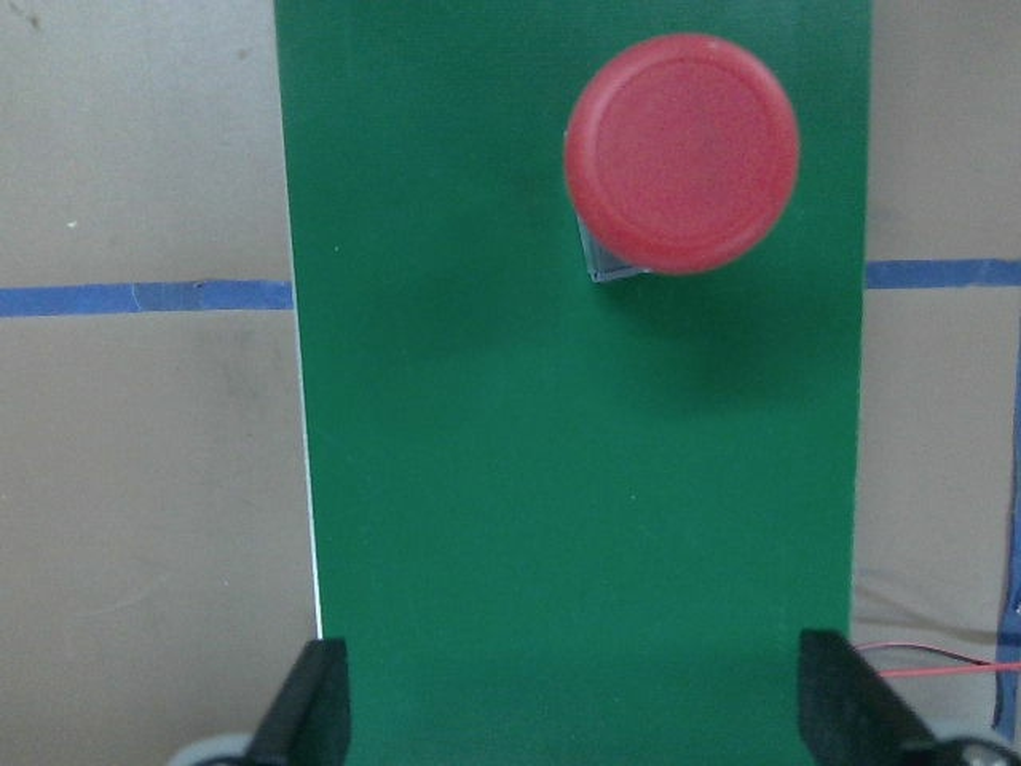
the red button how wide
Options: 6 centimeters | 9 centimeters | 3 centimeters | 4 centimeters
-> 4 centimeters
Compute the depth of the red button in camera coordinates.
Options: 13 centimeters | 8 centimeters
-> 13 centimeters
